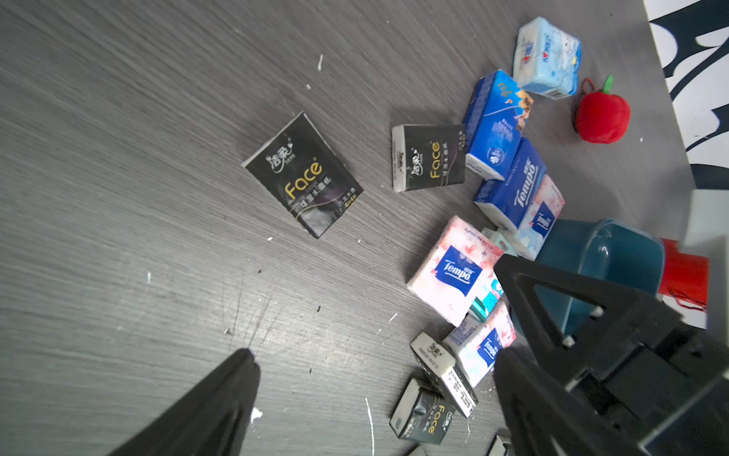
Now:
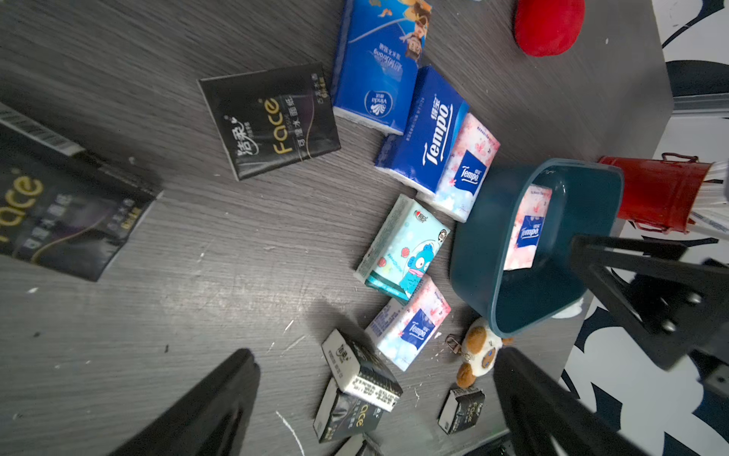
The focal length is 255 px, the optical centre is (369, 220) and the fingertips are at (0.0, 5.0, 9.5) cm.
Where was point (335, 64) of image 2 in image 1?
[467, 127]
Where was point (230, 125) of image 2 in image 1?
[412, 154]
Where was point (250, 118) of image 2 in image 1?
[423, 151]
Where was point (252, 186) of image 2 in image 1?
[399, 199]
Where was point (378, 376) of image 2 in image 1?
[463, 376]
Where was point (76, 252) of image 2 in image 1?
[317, 216]
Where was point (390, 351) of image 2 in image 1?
[467, 362]
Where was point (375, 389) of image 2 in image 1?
[461, 388]
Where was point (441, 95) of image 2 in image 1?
[531, 158]
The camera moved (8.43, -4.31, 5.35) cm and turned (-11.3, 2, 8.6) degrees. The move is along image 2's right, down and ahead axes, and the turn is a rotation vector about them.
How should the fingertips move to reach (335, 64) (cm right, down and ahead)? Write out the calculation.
Match in image 1: (467, 127)
Lens distortion: small
Without the rotation = (467, 127) rotated by (11.3, -2, -8.6) degrees = (446, 52)
Disparity in x = 446 − 335 = 111 px
Pixels from centre = 446 − 369 = 77 px
Depth = (focal length × move right − pixels from centre × move ahead) / disparity = (255 × 8.43 − 77 × 5.35) / 111 = (2149.65 − 411.95) / 111 = 1737.7 / 111 = 15.7 cm
Right of the camera ≈ -2.1 cm
Down from the camera ≈ -9.0 cm
Offset = (right, down, depth) − fingertips = (-2.1, -9.0, 15.7) − (0.0, 5.0, 9.5) = (-2.1, -14.0, 6.2) cm
Would closing now pinch that exact spot? no
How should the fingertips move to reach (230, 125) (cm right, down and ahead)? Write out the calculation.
Match in image 1: (412, 154)
Lens distortion: small
Without the rotation = (412, 154) rotated by (11.3, -2, -8.6) degrees = (391, 92)
Disparity in x = 391 − 230 = 161 px
Pixels from centre = 391 − 369 = 22 px
Depth = (focal length × move right − pixels from centre × move ahead) / disparity = (255 × 8.43 − 22 × 5.35) / 161 = (2149.65 − 117.7) / 161 = 2031.95 / 161 = 12.6 cm
Right of the camera ≈ -6.9 cm
Down from the camera ≈ -4.4 cm
Offset = (right, down, depth) − fingertips = (-6.9, -4.4, 12.6) − (0.0, 5.0, 9.5) = (-6.9, -9.4, 3.1) cm
Would closing now pinch that exact spot? no
